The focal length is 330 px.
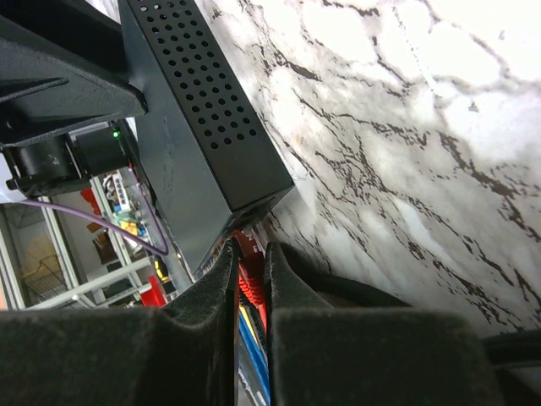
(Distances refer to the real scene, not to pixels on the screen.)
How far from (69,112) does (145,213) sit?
1.860ft

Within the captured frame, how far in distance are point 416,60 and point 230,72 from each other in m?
0.079

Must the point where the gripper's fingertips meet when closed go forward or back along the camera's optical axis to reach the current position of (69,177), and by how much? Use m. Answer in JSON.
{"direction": "forward", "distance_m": 0.277}

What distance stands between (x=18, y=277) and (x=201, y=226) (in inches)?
91.64

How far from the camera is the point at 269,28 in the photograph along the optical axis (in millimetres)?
94

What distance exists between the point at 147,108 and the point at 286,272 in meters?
0.110

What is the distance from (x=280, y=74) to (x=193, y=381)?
0.082m

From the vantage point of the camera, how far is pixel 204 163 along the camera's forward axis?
111mm

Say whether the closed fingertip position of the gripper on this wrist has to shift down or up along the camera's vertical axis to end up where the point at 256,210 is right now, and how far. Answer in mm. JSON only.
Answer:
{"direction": "up", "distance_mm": 18}

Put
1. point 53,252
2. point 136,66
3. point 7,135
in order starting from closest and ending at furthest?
point 136,66
point 7,135
point 53,252

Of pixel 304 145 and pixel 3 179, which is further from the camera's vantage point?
pixel 3 179

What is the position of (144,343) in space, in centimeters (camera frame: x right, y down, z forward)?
(-1.5, 1.6, 3.8)

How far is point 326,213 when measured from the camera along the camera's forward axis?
10.6 centimetres

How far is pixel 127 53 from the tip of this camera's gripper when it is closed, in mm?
110

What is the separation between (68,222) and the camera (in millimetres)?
2144

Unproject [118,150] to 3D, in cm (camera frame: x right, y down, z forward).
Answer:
(-21.7, -7.6, 46.2)

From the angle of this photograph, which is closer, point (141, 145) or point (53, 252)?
point (141, 145)

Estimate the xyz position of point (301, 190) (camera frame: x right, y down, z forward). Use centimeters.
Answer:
(1.0, -0.5, 11.4)

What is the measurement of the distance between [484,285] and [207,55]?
11.5 cm

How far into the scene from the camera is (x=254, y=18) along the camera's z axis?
0.322ft

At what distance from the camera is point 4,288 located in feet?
6.145

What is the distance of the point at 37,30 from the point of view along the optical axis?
6.67 inches

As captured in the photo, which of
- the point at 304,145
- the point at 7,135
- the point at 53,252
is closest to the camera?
the point at 304,145

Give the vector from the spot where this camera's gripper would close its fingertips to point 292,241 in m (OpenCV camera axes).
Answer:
(0.014, -0.005, -0.012)

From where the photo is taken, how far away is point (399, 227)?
0.263 feet

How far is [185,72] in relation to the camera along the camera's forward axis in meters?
0.118
